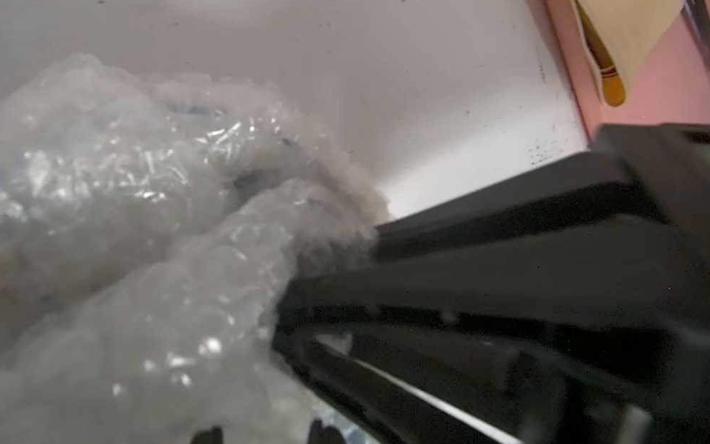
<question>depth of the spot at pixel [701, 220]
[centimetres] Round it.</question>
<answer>Approx. 9 cm.</answer>
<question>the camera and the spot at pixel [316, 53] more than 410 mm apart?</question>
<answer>No.</answer>
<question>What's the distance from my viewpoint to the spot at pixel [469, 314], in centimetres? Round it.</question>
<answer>Approx. 9 cm.</answer>
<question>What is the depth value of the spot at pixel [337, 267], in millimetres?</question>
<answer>Approx. 111 mm.</answer>
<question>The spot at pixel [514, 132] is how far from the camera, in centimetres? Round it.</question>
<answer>Approx. 29 cm.</answer>
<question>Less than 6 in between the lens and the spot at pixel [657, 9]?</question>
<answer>No.</answer>
